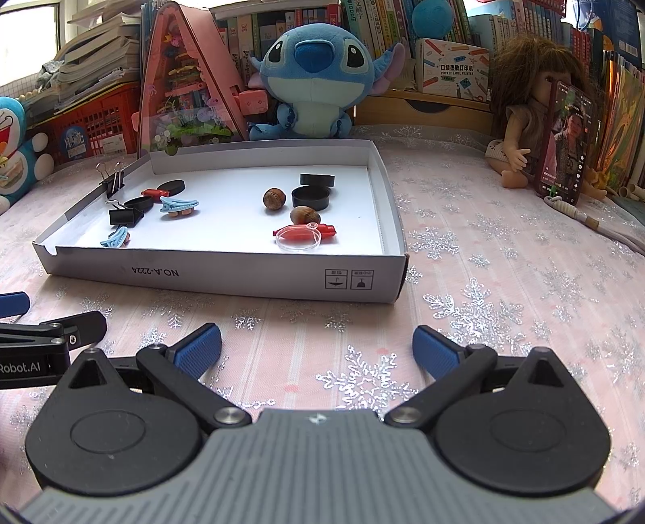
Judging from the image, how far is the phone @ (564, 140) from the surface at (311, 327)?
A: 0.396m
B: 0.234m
A
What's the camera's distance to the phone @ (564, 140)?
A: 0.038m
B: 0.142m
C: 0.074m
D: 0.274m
D
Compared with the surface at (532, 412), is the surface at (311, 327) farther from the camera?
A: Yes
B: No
A
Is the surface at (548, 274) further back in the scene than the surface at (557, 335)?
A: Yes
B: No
A
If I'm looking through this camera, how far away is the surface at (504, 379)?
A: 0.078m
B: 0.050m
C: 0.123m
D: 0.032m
A
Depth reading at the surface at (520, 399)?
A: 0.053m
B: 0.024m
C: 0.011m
A
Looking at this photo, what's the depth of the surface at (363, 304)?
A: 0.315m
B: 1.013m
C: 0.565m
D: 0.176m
D
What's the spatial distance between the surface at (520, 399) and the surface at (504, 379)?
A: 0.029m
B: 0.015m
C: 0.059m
A
